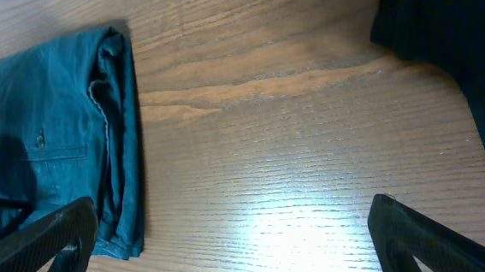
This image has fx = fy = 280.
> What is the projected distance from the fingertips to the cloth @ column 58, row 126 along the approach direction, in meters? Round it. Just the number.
0.22
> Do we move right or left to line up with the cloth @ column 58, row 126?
left
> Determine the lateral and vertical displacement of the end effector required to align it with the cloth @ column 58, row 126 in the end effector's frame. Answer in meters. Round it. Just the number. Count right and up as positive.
(-0.21, -0.08)
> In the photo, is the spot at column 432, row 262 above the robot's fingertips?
no
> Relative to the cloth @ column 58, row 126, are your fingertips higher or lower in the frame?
lower
